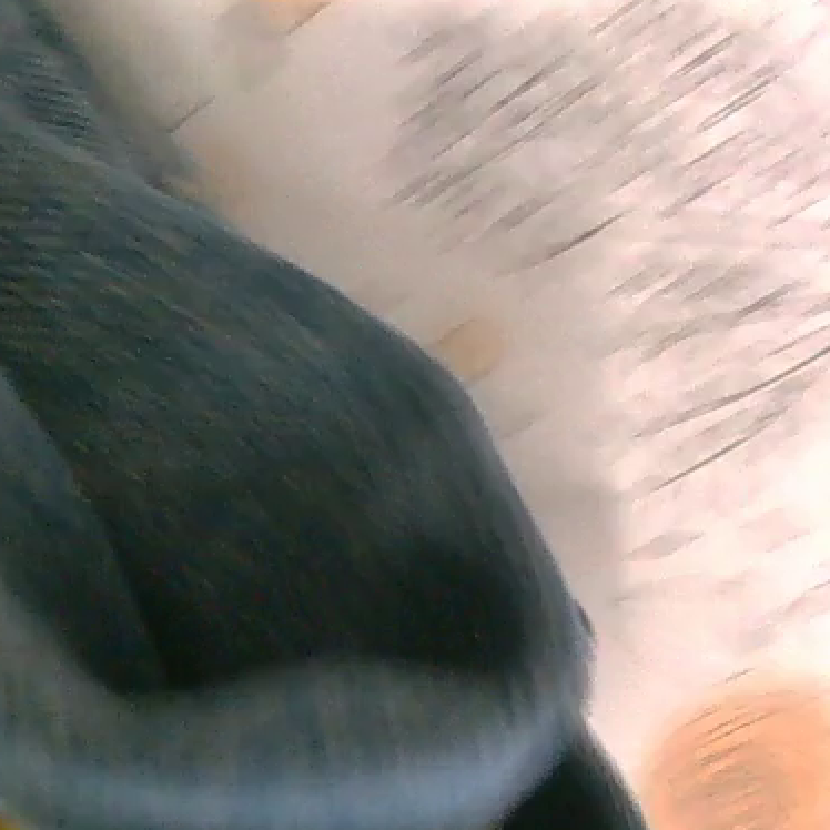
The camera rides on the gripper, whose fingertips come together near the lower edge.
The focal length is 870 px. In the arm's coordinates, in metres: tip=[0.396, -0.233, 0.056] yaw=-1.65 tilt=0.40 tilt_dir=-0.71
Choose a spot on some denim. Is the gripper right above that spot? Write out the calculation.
Denim: at (149, 560)
Spot straight below the gripper: (488, 799)
Offset right in the image ≈ -0.036 m
Offset up in the image ≈ 0.024 m
Image right, in the arm's axes = (cos(yaw), sin(yaw)) = (cos(-1.65), sin(-1.65)) = (-0.079, -0.997)
Image up, in the arm's axes = (-sin(yaw), cos(yaw)) = (0.997, -0.079)
Move = offset right × image right + offset up × image up = -0.036 × (-0.079, -0.997) + 0.024 × (0.997, -0.079) = (0.027, 0.034) m
New position = tip + move = (0.396, -0.233) + (0.027, 0.034) = (0.423, -0.199) m
Length of the move = √(0.027² + 0.034²) = 0.043 m
Lined up (within 0.02 m)? 0.043 ≥ 0.02, so no
